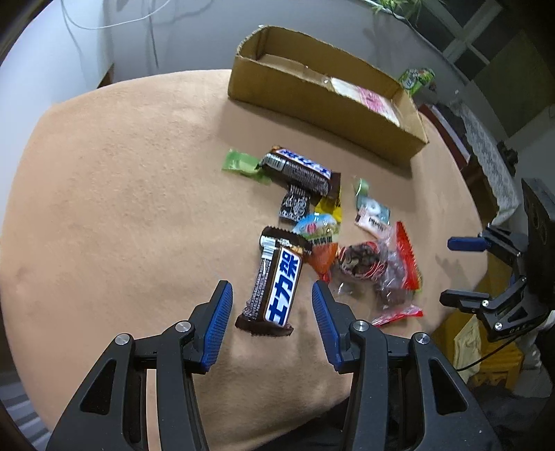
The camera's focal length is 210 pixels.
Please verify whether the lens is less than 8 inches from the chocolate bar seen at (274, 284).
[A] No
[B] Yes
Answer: B
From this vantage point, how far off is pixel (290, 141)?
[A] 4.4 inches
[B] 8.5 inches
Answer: B
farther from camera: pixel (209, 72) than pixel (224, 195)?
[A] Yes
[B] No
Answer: A
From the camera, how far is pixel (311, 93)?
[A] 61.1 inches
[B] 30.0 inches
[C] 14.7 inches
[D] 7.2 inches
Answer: D
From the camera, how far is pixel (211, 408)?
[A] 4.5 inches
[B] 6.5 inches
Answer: A
